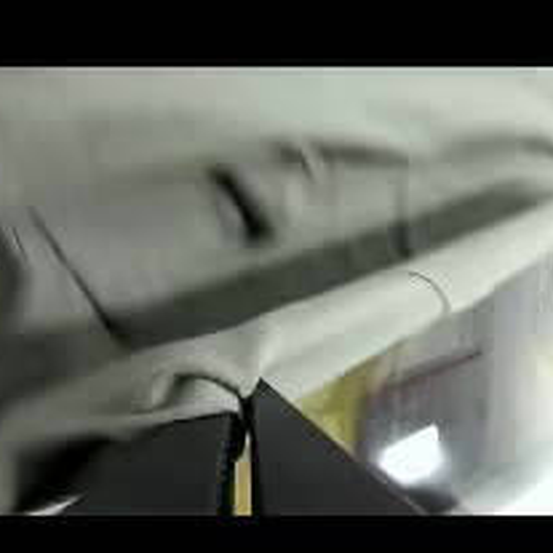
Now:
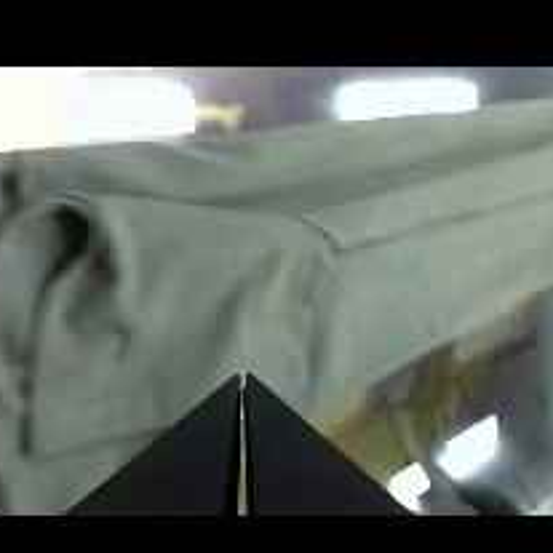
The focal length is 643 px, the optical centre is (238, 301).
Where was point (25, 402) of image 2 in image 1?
out of view
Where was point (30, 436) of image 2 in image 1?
out of view
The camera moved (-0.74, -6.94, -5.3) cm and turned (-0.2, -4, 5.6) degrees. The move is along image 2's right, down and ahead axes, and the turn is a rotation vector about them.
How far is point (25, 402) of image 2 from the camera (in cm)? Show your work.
Same point in image 1: out of view, so can't triangulate
Depth ≈ 30.5 cm
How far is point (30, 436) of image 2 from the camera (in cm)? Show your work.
Same point in image 1: out of view, so can't triangulate
Depth ≈ 30.8 cm
